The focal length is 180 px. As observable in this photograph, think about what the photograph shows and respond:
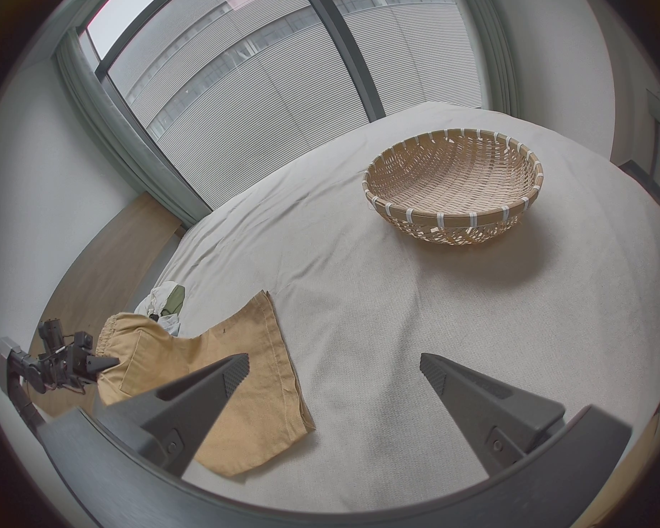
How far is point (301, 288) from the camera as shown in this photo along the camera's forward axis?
12.26 inches

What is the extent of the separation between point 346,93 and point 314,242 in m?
1.151

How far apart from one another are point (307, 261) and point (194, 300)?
416 mm

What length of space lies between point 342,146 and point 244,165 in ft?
2.496

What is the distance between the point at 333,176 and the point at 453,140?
14.35 inches

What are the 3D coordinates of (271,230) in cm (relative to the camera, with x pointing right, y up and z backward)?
(-16.4, 9.3, -50.5)

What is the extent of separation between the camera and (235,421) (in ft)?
0.669

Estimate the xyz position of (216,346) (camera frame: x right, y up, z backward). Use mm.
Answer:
(-232, -167, -323)

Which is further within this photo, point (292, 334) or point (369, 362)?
point (292, 334)

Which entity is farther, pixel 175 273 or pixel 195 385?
pixel 175 273

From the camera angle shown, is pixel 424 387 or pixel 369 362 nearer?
pixel 424 387

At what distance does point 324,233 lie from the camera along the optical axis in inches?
15.05

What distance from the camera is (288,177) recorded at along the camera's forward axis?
2.620 feet

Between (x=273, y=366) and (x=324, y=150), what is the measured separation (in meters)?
0.979

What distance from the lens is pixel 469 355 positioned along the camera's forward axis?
0.143 meters

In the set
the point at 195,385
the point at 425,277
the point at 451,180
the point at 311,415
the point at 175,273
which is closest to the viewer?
the point at 195,385

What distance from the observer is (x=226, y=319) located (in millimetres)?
352

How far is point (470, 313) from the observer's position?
0.545 feet

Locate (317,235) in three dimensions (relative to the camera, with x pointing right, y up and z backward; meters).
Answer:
(-0.027, 0.061, -0.390)

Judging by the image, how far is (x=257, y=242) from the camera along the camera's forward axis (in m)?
0.500

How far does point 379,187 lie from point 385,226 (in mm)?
78

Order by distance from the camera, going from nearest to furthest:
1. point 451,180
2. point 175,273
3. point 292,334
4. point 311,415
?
1. point 311,415
2. point 292,334
3. point 451,180
4. point 175,273

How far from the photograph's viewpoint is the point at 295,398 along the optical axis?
193 millimetres
